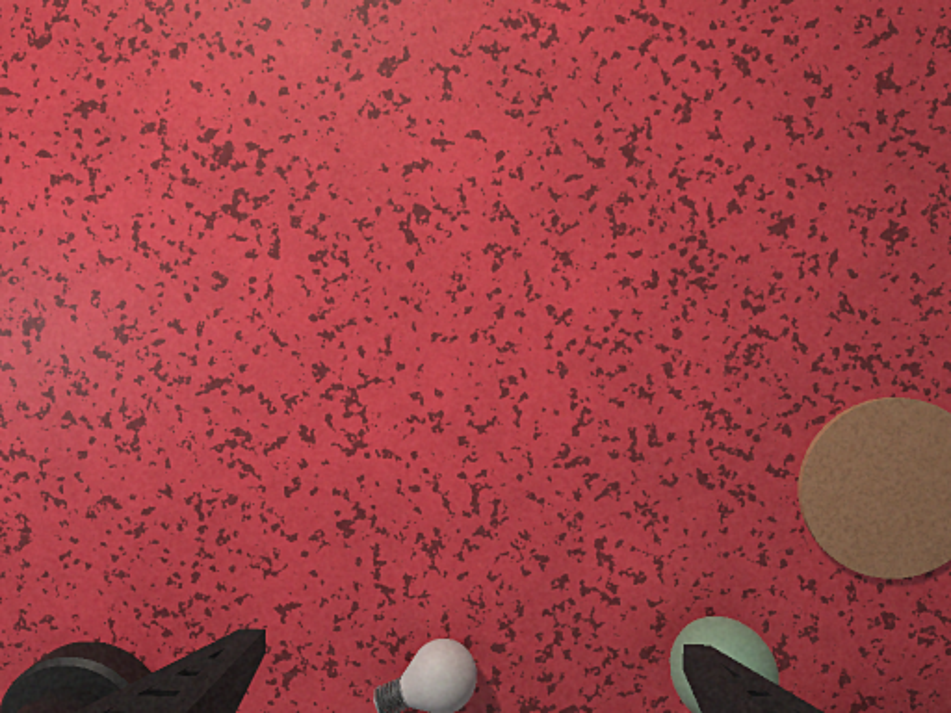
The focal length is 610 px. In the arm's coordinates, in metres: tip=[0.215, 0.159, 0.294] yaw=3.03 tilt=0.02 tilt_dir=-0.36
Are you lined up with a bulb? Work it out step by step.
Bulb: pixel (431, 680)
Where the gripper would land: (490, 407)
Error right in the picture ~ -0.026 m
Error up in the picture ~ -0.140 m
Picture right, in the arm's axes = (cos(yaw), sin(yaw)) = (cos(3.03), sin(3.03)) = (-0.994, 0.111)
Picture up, in the arm's axes = (-sin(yaw), cos(yaw)) = (-0.111, -0.994)
Move = error right * picture right + error up * picture up = -0.026 * (-0.994, 0.111) + (-0.140) * (-0.111, -0.994) = (0.041, 0.136) m
New position = tip + move = (0.215, 0.159) + (0.041, 0.136) = (0.256, 0.295) m
Length of the move = sqrt(0.041**2 + 0.136**2) = 0.142 m
Lined up (within 0.02 m)? 0.142 >= 0.02, so no
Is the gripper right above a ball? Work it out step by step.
Ball: pixel (725, 641)
Where the gripper would land: (490, 407)
Error right in the picture ~ 0.122 m
Error up in the picture ~ -0.109 m
Picture right, in the arm's axes = (cos(yaw), sin(yaw)) = (cos(3.03), sin(3.03)) = (-0.994, 0.111)
Picture up, in the arm's axes = (-sin(yaw), cos(yaw)) = (-0.111, -0.994)
Move = error right * picture right + error up * picture up = 0.122 * (-0.994, 0.111) + (-0.109) * (-0.111, -0.994) = (-0.109, 0.122) m
New position = tip + move = (0.215, 0.159) + (-0.109, 0.122) = (0.106, 0.281) m
Length of the move = sqrt((-0.109)**2 + 0.122**2) = 0.164 m
Lined up (within 0.02 m)? 0.164 >= 0.02, so no
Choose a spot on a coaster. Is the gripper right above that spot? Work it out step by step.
Coaster: pixel (881, 487)
Where the gripper would land: (490, 407)
Error right in the picture ~ 0.215 m
Error up in the picture ~ -0.036 m
Picture right, in the arm's axes = (cos(yaw), sin(yaw)) = (cos(3.03), sin(3.03)) = (-0.994, 0.111)
Picture up, in the arm's axes = (-sin(yaw), cos(yaw)) = (-0.111, -0.994)
Move = error right * picture right + error up * picture up = 0.215 * (-0.994, 0.111) + (-0.036) * (-0.111, -0.994) = (-0.210, 0.060) m
New position = tip + move = (0.215, 0.159) + (-0.210, 0.060) = (0.005, 0.219) m
Length of the move = sqrt((-0.210)**2 + 0.060**2) = 0.218 m
Lined up (within 0.02 m)? 0.218 >= 0.02, so no
